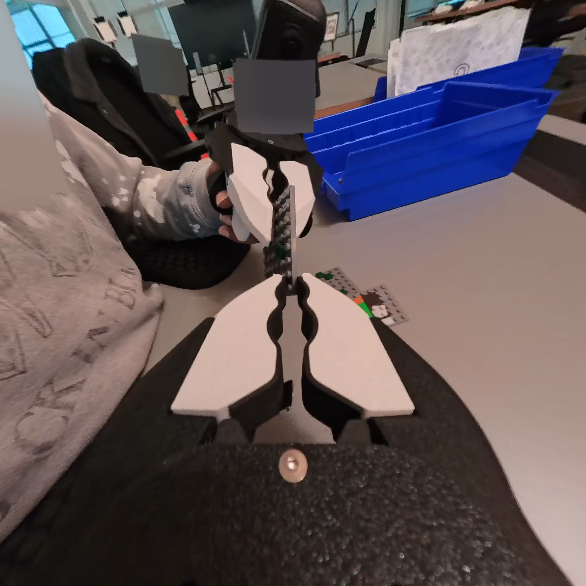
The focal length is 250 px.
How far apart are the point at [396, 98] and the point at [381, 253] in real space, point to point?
0.340 meters.

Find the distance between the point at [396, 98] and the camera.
0.447 meters.

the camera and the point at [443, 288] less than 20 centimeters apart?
No.

